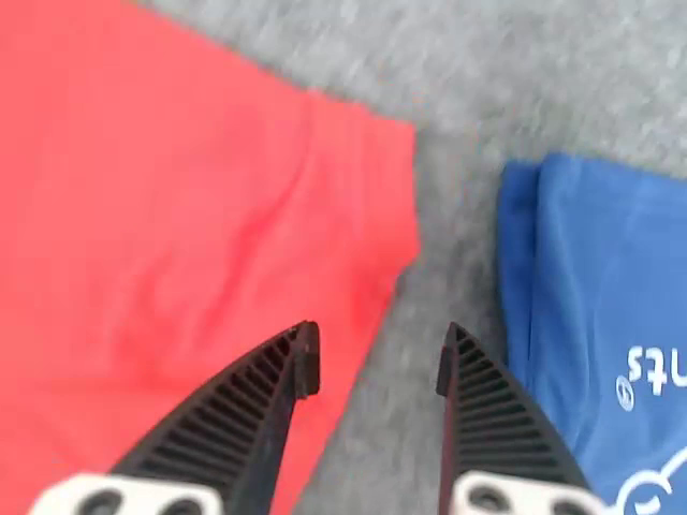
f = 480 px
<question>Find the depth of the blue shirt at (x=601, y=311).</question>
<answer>21.3 centimeters.</answer>
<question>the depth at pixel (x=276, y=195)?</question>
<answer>20.6 centimeters.</answer>
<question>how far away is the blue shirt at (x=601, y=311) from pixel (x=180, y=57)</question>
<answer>20.7 centimeters.</answer>
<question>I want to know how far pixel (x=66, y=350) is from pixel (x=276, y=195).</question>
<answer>10.4 centimeters.</answer>
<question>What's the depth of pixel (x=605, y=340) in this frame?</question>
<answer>21.4 centimeters.</answer>
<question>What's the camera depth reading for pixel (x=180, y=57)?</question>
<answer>19.6 centimeters.</answer>
